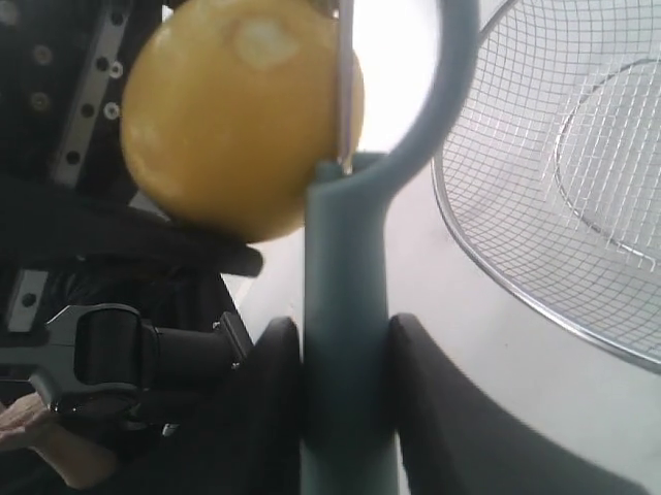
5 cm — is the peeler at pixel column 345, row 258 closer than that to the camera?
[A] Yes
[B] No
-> B
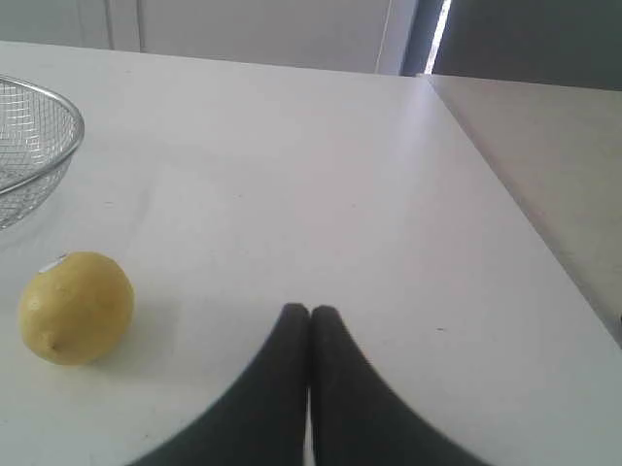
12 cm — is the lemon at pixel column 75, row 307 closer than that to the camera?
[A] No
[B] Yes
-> A
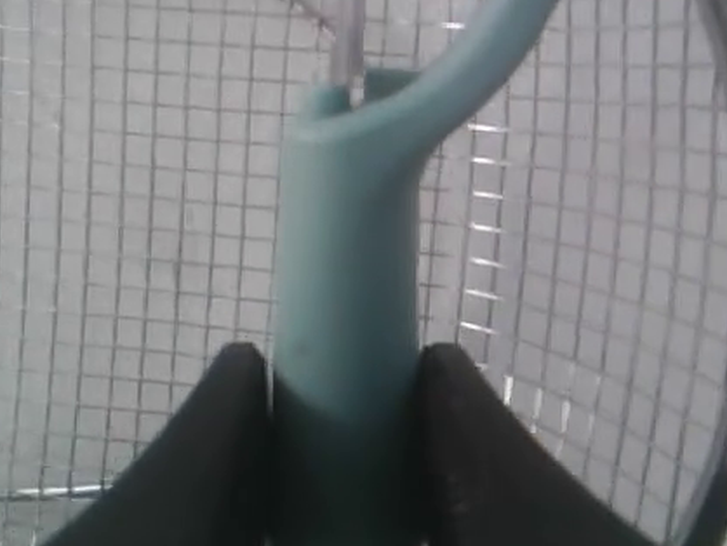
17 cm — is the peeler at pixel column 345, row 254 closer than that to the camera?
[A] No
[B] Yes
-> B
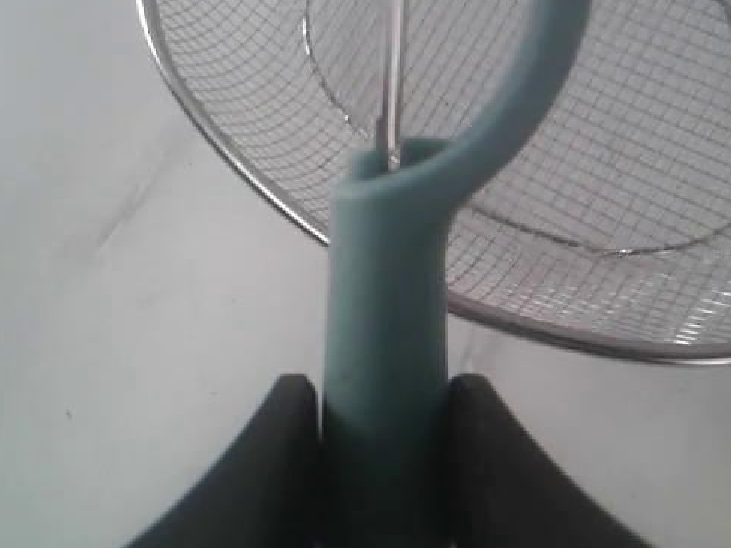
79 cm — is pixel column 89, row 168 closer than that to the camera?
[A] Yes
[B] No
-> A
